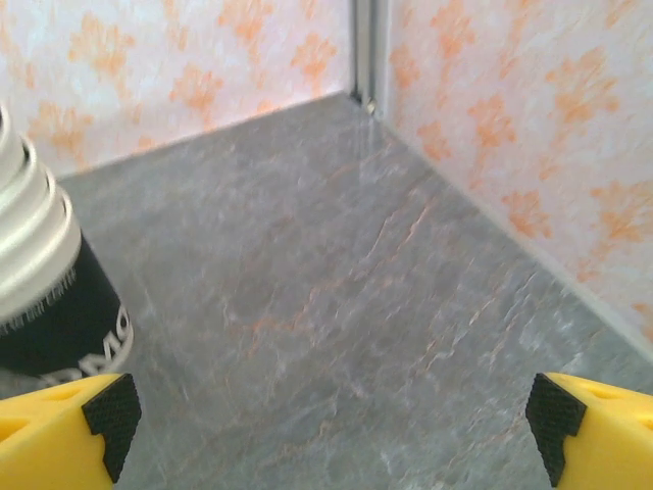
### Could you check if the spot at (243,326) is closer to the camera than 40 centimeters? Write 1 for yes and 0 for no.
1

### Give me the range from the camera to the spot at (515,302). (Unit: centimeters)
27.8 centimeters

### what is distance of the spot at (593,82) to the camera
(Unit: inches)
10.7 inches

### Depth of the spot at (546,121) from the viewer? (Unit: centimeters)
31.5 centimeters

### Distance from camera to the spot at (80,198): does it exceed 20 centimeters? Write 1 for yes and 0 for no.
1

